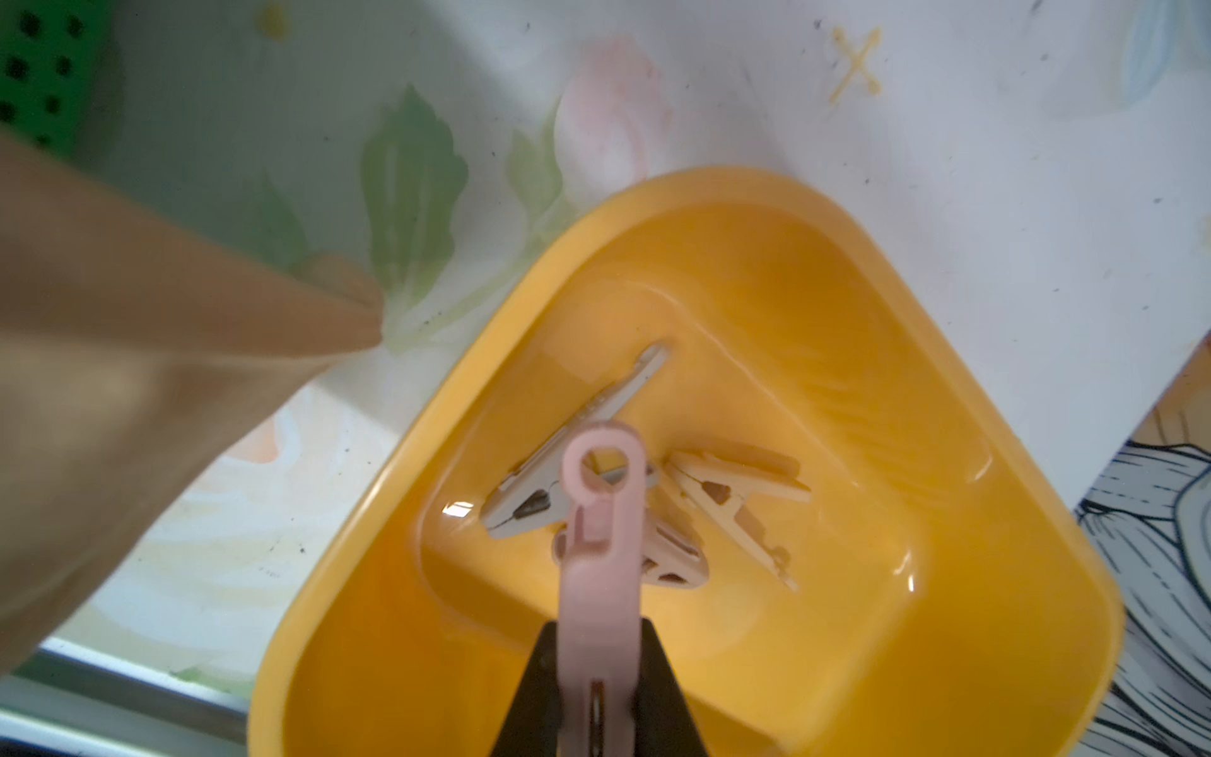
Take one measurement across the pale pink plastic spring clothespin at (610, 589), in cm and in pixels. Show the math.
Actual size: about 1.4 cm
Edges: (560, 588), (639, 590)
Apparent size = sqrt((639 - 560)^2 + (590 - 588)^2) = 79 px
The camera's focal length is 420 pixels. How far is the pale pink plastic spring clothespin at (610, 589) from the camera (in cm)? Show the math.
Depth = focal length * actual size / apparent size = 420 * 1.4 / 79 = 7.4 cm
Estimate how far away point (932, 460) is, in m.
0.138
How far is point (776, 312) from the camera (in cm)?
12.7
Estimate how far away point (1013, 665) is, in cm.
16.4
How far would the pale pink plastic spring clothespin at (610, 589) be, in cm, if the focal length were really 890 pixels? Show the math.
Depth = focal length * actual size / apparent size = 890 * 1.4 / 79 = 15.8 cm
